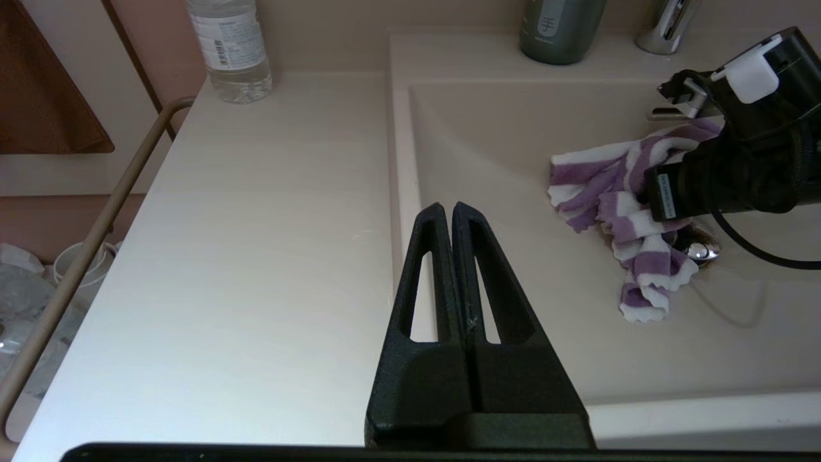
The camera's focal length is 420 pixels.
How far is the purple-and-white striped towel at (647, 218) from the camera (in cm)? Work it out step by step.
True size ≈ 16.2 cm
Endpoints: (629, 142), (668, 301)
Size in the image = √((668 - 629)² + (301 - 142)²) = 164 px
Distance from the camera = focal length × true size / size in the image = 420 × 16.2 / 164 = 41.5 cm
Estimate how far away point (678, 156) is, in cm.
37.0
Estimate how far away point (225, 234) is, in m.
0.355
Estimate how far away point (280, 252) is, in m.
0.345
